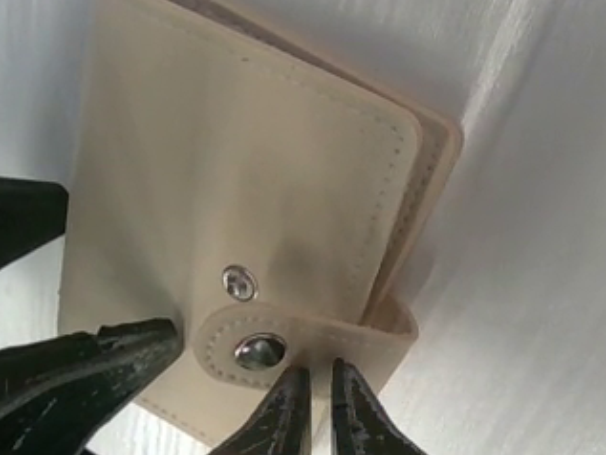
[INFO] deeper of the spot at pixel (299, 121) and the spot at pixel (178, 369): The spot at pixel (178, 369)
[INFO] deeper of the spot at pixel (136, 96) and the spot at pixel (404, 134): The spot at pixel (136, 96)
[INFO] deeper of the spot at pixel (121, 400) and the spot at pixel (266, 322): The spot at pixel (121, 400)
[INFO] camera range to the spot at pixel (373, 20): 14.4cm
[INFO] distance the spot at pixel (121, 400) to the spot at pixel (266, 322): 4.8cm
